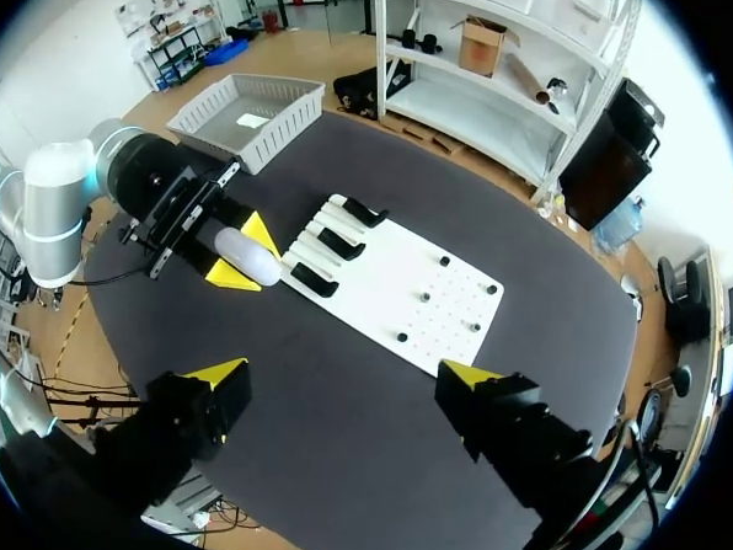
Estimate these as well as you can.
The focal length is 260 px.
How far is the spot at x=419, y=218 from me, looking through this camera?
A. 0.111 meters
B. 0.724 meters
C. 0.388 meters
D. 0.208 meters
C
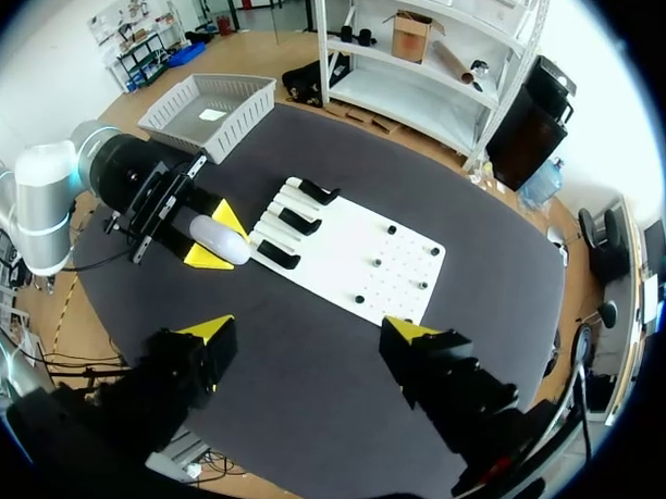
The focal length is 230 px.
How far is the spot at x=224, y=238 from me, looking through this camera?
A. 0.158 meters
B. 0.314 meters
A
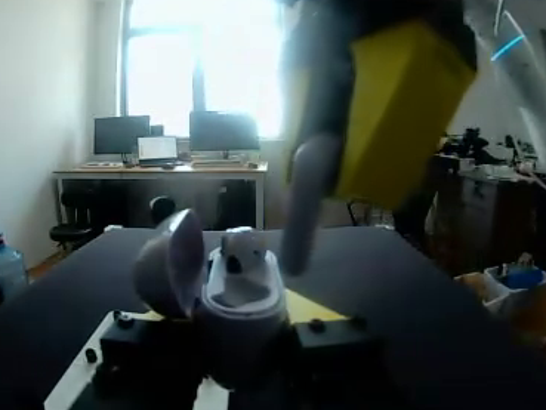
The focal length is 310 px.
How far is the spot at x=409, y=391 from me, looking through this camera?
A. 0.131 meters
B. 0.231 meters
B
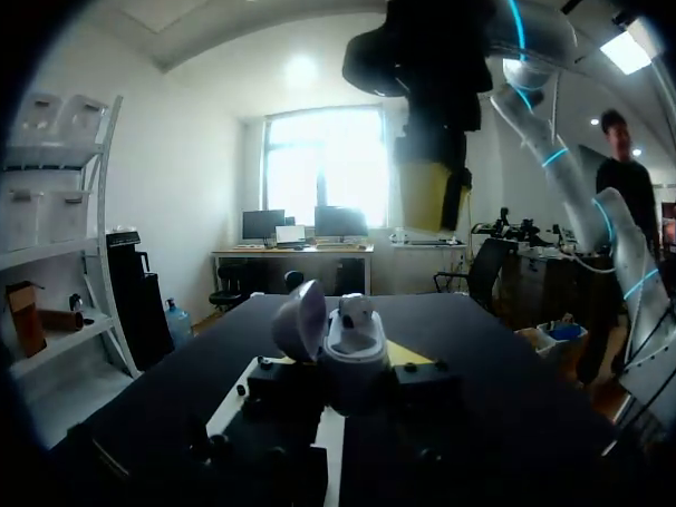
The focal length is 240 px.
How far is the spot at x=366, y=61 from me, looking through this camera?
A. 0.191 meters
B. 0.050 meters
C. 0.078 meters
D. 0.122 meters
D
